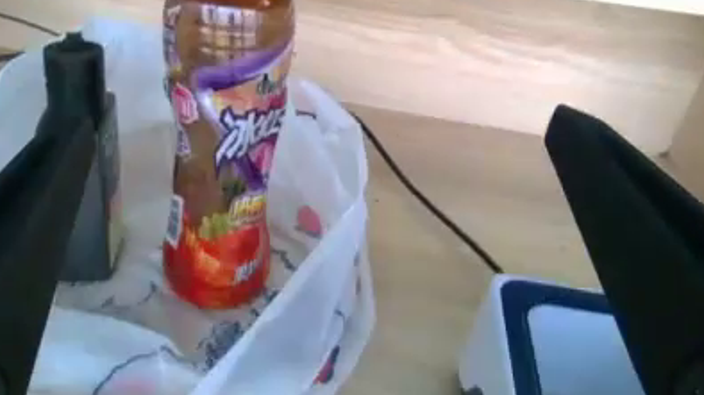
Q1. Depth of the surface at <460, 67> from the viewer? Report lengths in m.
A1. 0.566 metres

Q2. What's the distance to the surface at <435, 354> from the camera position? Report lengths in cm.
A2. 32.6 centimetres

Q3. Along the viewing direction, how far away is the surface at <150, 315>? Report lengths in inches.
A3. 12.4 inches

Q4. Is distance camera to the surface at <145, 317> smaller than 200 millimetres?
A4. no

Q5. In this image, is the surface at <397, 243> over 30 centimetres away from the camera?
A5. yes

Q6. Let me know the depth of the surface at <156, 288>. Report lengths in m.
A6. 0.332 metres

